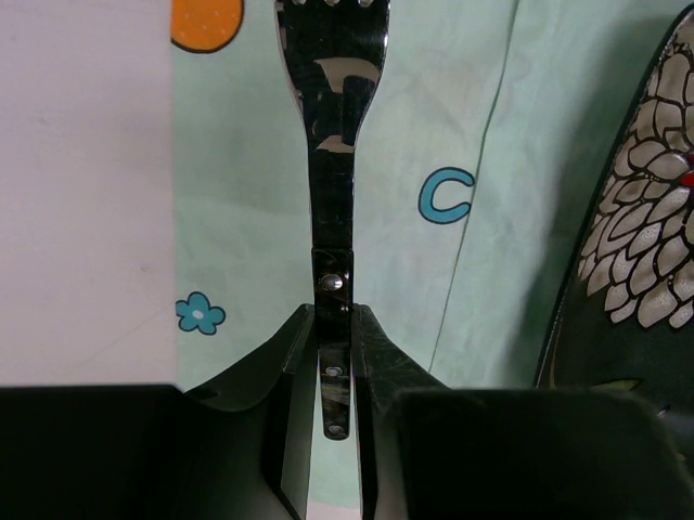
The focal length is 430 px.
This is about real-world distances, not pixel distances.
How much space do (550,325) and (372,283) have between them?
3.10 inches

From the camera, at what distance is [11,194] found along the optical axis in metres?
0.197

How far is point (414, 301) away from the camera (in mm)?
199

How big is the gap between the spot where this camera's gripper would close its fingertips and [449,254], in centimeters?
6.7

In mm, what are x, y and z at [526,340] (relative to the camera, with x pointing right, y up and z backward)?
(84, -35, -201)

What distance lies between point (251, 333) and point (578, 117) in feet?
0.570

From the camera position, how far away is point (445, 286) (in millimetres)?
195

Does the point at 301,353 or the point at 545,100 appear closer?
the point at 301,353

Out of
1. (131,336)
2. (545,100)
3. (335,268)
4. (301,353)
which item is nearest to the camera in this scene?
(301,353)

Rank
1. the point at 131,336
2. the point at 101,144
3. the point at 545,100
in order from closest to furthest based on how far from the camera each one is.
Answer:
1. the point at 545,100
2. the point at 101,144
3. the point at 131,336

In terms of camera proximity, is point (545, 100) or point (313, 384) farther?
point (545, 100)

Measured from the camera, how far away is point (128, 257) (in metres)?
0.204

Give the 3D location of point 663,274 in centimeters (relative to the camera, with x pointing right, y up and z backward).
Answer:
(13.3, -0.4, -17.8)

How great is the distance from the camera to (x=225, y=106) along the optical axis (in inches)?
6.86

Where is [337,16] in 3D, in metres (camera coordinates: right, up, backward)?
(-0.003, 0.051, -0.087)

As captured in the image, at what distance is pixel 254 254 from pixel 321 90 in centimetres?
11.5

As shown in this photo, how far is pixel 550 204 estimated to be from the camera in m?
0.177

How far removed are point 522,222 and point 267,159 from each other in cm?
11.2

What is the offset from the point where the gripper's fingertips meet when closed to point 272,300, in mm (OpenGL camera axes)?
(-32, 0, -56)

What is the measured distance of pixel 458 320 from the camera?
200mm

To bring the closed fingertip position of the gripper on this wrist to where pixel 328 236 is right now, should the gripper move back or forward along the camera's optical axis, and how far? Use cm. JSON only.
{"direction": "back", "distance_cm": 3.6}

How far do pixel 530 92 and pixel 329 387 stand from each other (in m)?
0.135

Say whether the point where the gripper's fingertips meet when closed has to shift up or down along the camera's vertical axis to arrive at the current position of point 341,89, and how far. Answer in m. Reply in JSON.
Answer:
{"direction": "up", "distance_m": 0.056}

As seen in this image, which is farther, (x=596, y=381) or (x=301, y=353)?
(x=596, y=381)

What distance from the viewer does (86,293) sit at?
0.213m

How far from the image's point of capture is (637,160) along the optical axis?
0.154 metres

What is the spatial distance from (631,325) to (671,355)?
26 mm
